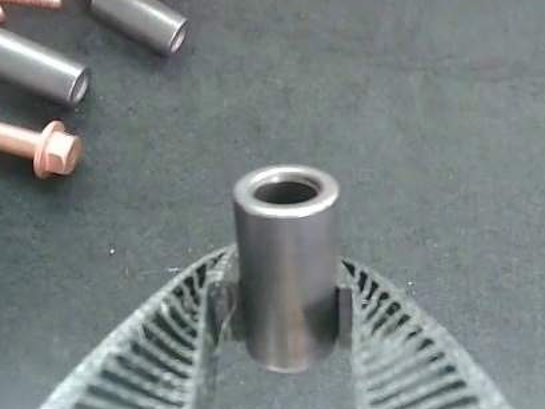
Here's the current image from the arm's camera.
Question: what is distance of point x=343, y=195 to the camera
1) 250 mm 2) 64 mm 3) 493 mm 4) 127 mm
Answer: 1)

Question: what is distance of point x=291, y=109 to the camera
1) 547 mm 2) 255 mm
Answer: 2)

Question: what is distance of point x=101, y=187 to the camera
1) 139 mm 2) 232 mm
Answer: 2)

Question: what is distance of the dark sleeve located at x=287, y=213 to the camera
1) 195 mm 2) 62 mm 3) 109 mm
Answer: 3)

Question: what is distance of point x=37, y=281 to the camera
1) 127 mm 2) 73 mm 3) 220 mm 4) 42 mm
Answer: 3)

